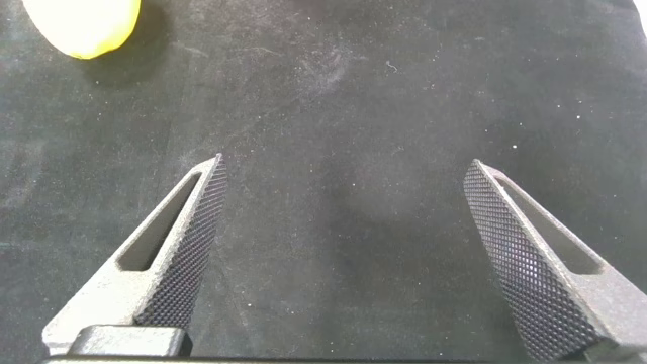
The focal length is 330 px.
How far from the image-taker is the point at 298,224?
201mm

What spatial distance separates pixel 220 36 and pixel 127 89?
7.8 cm

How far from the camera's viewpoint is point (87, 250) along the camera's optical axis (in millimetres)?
193

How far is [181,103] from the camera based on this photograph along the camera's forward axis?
228mm

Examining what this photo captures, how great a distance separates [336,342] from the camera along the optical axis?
18.0 cm

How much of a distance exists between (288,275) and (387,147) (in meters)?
0.10

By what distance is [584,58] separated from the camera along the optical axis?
250mm

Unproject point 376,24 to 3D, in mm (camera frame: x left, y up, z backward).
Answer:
(-44, 126, -256)

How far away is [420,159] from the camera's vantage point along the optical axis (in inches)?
8.57

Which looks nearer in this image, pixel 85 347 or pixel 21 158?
pixel 85 347

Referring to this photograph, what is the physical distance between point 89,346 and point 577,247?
0.12m

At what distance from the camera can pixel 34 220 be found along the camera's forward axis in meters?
0.20

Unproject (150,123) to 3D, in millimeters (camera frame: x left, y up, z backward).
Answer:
(116, 42, -222)

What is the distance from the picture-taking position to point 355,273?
0.19 m

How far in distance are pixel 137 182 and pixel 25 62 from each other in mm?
137

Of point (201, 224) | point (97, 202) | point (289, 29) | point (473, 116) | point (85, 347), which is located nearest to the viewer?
point (85, 347)

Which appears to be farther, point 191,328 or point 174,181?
point 174,181

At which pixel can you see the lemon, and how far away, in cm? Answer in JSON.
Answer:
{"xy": [83, 23], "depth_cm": 21.0}
